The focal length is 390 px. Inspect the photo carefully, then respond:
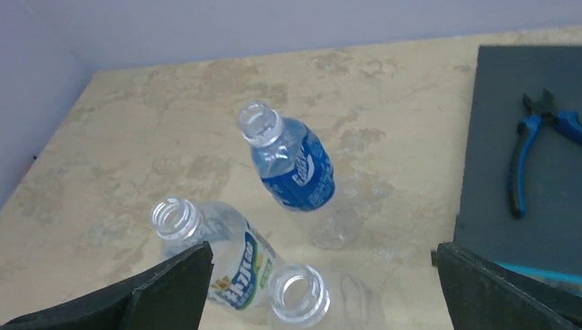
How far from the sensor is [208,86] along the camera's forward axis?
67.7 cm

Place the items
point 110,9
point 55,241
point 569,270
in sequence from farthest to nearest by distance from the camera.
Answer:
1. point 110,9
2. point 55,241
3. point 569,270

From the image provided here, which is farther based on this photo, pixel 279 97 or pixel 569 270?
pixel 279 97

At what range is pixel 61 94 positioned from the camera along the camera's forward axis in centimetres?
78.0

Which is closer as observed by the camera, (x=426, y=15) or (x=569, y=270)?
(x=569, y=270)

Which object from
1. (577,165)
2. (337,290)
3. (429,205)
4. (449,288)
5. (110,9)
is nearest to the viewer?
(449,288)

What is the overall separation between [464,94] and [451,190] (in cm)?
14.8

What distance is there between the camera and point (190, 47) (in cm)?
71.4

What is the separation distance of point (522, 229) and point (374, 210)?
158 mm

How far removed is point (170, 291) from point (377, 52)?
0.55m

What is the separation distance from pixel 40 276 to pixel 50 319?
0.57m

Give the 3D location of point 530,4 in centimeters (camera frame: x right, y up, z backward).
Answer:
(32.4, 21.8, -48.8)

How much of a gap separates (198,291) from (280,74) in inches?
21.01

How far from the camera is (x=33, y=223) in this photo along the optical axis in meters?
0.62

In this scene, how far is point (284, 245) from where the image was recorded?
1.493 feet

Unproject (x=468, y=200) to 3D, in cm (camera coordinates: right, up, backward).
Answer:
(17.4, -3.5, -36.4)

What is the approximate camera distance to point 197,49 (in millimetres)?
714

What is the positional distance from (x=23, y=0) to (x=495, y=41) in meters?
0.79

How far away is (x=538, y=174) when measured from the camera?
0.35m

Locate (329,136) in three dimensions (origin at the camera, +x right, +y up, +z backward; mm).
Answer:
(53, 39, -526)

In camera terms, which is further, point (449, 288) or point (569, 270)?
point (569, 270)

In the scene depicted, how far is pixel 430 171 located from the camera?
17.48 inches

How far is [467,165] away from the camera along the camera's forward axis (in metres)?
0.39
